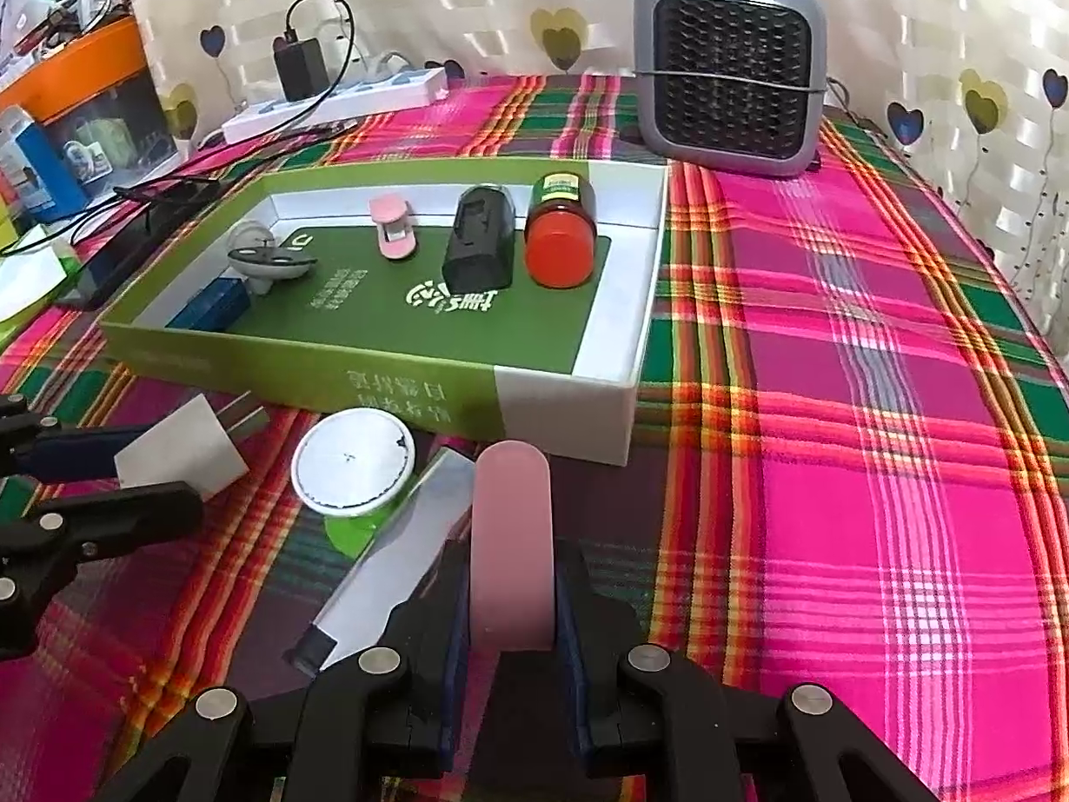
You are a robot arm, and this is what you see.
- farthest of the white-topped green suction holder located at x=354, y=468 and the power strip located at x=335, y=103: power strip
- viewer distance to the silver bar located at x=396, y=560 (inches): 5
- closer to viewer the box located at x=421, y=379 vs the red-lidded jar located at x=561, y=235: box
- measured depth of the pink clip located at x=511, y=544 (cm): 11
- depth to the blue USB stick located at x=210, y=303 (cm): 22
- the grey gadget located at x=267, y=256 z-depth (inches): 9
